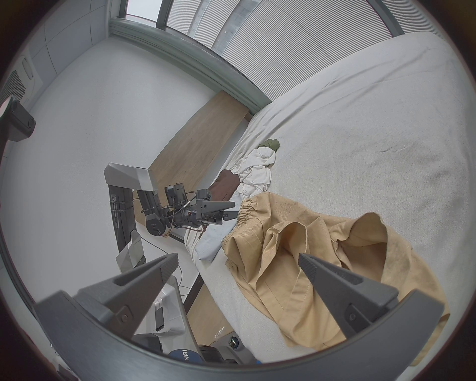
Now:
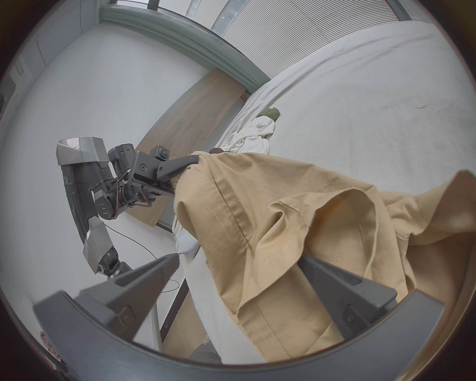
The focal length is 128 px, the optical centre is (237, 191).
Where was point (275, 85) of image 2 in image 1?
[275, 111]
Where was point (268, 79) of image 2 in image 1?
[270, 101]
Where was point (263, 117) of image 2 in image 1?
[266, 148]
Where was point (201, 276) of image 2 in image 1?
[219, 275]
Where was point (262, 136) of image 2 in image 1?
[266, 165]
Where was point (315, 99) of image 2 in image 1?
[307, 137]
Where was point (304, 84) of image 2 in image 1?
[300, 117]
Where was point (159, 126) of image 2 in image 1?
[172, 146]
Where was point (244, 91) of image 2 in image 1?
[248, 111]
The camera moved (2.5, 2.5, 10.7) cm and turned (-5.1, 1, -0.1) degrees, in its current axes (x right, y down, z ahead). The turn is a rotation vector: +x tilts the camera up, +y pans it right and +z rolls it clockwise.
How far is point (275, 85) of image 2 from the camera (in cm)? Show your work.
In image 1: (275, 111)
Lens distortion: too large to triangulate
Estimated depth ~ 65.2 cm
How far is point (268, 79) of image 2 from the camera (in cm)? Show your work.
In image 1: (270, 101)
Lens distortion: too large to triangulate
Estimated depth ~ 93.4 cm
